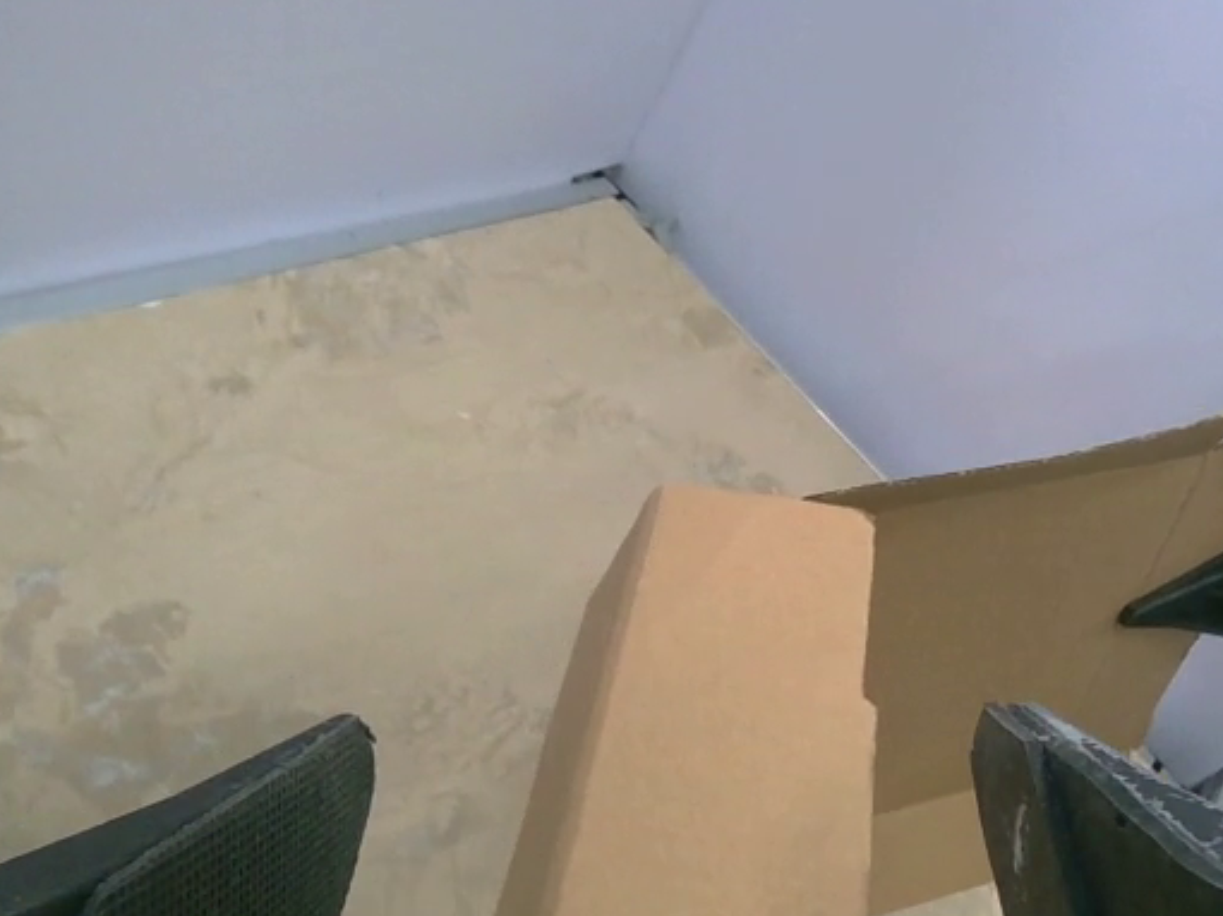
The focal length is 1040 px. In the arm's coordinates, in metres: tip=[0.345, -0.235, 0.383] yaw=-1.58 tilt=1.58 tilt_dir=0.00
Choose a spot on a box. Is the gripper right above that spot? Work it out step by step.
Box: pixel (806, 629)
Going straight down, the gripper lands: below the image
Error right in the image ≈ 0.054 m
Error up in the image ≈ 0.075 m
Image right, in the arm's axes = (cos(yaw), sin(yaw)) = (cos(-1.58), sin(-1.58)) = (-0.009, -1.000)
Image up, in the arm's axes = (-sin(yaw), cos(yaw)) = (1.000, -0.009)
Move = error right × image right + error up × image up = 0.054 × (-0.009, -1.000) + 0.075 × (1.000, -0.009) = (0.075, -0.055) m
New position = tip + move = (0.345, -0.235) + (0.075, -0.055) = (0.420, -0.290) m
Length of the move = √(0.075² + (-0.055)²) = 0.093 m
Lined up (within 0.02 m)? 0.093 ≥ 0.02, so no
